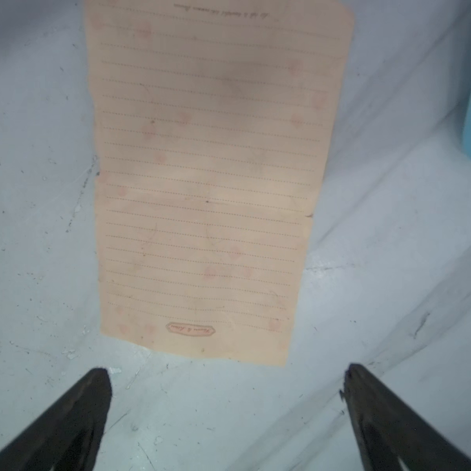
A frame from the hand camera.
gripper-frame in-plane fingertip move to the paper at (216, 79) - 1 centimetre left; 9 centimetres up
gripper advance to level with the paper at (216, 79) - 11 centimetres
